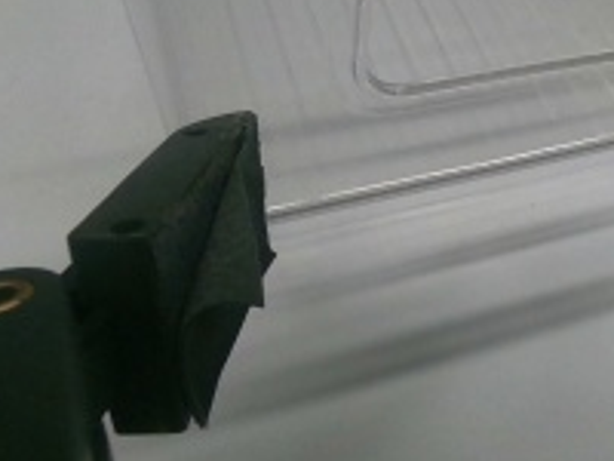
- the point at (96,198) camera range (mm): 161
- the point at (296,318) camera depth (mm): 146
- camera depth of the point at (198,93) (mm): 115
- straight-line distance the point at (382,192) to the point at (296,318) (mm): 37
